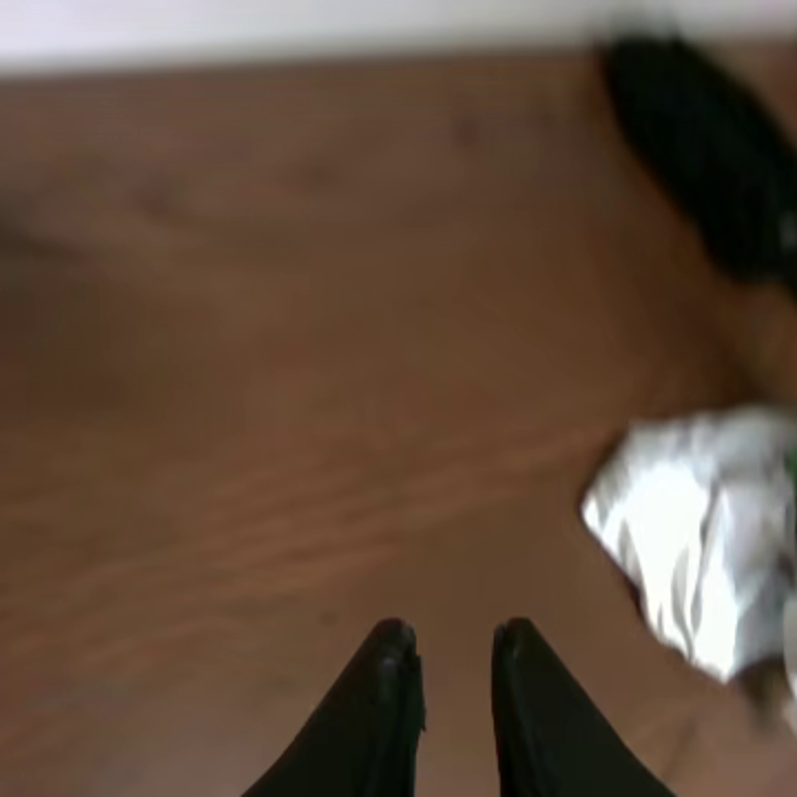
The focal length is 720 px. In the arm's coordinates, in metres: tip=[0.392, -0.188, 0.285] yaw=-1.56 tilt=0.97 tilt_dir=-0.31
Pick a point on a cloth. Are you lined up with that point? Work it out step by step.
Cloth: at (689, 508)
Going straight down, the gripper lands at: (186, 708)
Error right in the picture ~ 0.308 m
Error up in the picture ~ 0.136 m
Picture right, in the arm's axes = (cos(yaw), sin(yaw)) = (cos(-1.56), sin(-1.56)) = (0.011, -1.000)
Picture up, in the arm's axes = (-sin(yaw), cos(yaw)) = (1.000, 0.011)
Move = error right * picture right + error up * picture up = 0.308 * (0.011, -1.000) + 0.136 * (1.000, 0.011) = (0.139, -0.307) m
Target = tip + move = (0.392, -0.188) + (0.139, -0.307) = (0.531, -0.495) m
Length of the move = sqrt(0.139**2 + (-0.307)**2) = 0.337 m
Lined up (within 0.02 m)? 0.337 >= 0.02, so no
